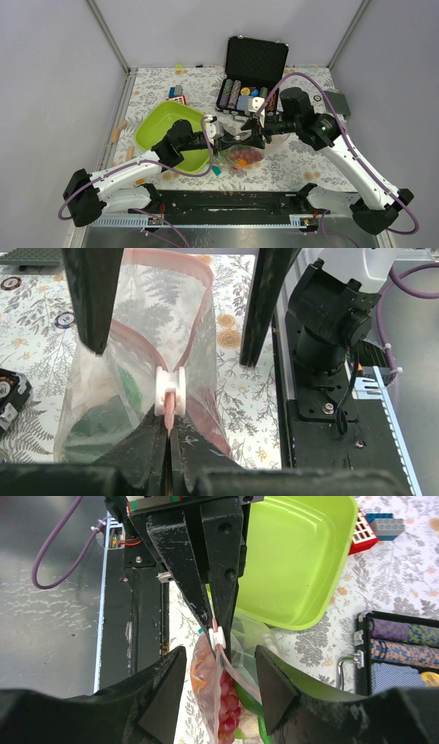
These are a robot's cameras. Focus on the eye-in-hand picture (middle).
Operator: Range to the spot at pixel (285, 361)?
[A] 162 millimetres
[B] 508 millimetres
[C] 237 millimetres
[D] 347 millimetres
Robot: [B] 508 millimetres
Operator: please estimate depth for the spot at pixel (173, 402)
[A] 235 millimetres
[B] 53 millimetres
[C] 112 millimetres
[D] 494 millimetres
Robot: [C] 112 millimetres
Operator: What's the distance to the spot at pixel (204, 462) from the camera position?
[A] 83 millimetres
[B] 20 millimetres
[C] 10 millimetres
[D] 41 millimetres
Robot: [A] 83 millimetres
Operator: How far into the scene is the spot at pixel (329, 371), counting from the camera?
[A] 484 millimetres
[B] 247 millimetres
[C] 127 millimetres
Robot: [A] 484 millimetres
Operator: Find the distance between the spot at pixel (406, 284) and the camera.
[A] 1379 millimetres
[B] 288 millimetres
[C] 132 millimetres
[D] 630 millimetres
Robot: [D] 630 millimetres
Operator: Judging from the image, how far is the spot at pixel (425, 477) from the spot at pixel (329, 371)?
[A] 158 millimetres
[B] 111 millimetres
Robot: [A] 158 millimetres
Operator: please estimate depth for the spot at pixel (401, 440)
[A] 2714 millimetres
[B] 808 millimetres
[C] 1481 millimetres
[D] 441 millimetres
Robot: [D] 441 millimetres
Operator: how far away is the spot at pixel (425, 477) from the camera in this shot
[A] 244 millimetres
[B] 414 millimetres
[C] 143 millimetres
[D] 84 millimetres
Robot: [B] 414 millimetres
